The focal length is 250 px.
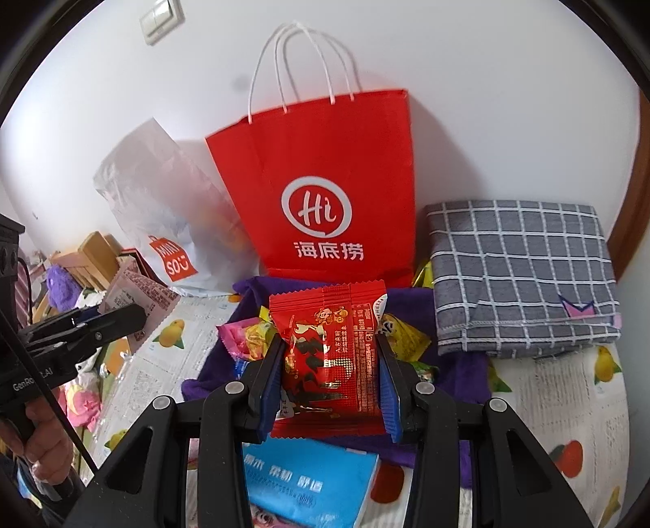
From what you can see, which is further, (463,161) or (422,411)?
(463,161)

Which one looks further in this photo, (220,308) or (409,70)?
(220,308)

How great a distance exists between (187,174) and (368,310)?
33.3 cm

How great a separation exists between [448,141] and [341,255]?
0.22 m

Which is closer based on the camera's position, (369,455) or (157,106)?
(369,455)

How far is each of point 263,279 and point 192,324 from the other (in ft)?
0.53

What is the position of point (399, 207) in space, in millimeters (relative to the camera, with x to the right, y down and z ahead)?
(74, -74, 254)

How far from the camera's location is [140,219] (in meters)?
0.28

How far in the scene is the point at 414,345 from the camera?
27.5 cm

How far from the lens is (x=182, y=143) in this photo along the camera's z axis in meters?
0.34

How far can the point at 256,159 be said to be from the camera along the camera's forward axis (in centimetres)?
24.5

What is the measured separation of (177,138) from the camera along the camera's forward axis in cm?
33.5

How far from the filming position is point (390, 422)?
0.232ft

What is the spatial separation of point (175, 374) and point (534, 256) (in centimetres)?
57.9

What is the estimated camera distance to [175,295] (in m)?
0.14

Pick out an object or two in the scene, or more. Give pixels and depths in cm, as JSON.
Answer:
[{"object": "white Miniso bag", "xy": [163, 215], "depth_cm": 28.3}, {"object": "red snack packet", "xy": [329, 358], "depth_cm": 9.4}, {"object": "red paper bag", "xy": [321, 183], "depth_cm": 25.2}, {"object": "blue tissue pack", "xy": [309, 483], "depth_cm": 15.7}, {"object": "folded grey checked cloth", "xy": [524, 280], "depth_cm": 25.8}]

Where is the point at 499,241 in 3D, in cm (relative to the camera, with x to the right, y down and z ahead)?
(24.4, -5.1, 29.9)

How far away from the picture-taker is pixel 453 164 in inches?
11.83
